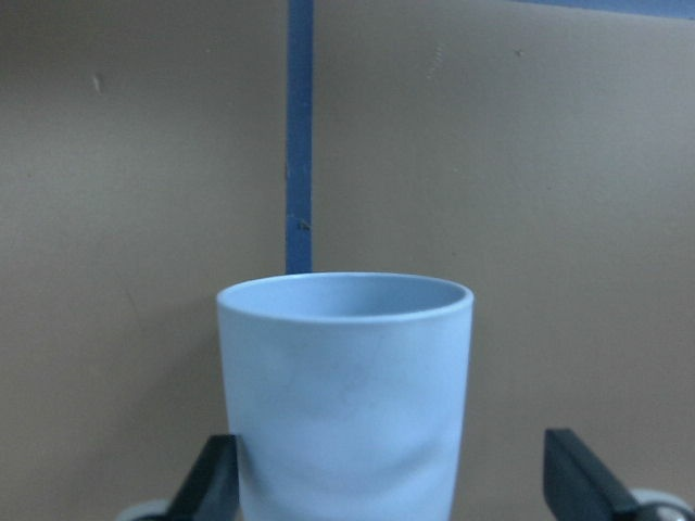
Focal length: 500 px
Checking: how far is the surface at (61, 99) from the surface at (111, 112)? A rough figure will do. Roughly 2 cm.
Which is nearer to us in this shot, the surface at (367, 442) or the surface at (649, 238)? The surface at (367, 442).
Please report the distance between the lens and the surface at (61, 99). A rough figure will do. Roughly 18 cm.
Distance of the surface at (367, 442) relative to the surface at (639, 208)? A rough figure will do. Roughly 17 cm.
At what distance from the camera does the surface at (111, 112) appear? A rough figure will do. Roughly 19 cm.
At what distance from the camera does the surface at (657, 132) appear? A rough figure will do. Roughly 23 cm.
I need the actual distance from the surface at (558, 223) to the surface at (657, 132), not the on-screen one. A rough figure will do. Roughly 6 cm.
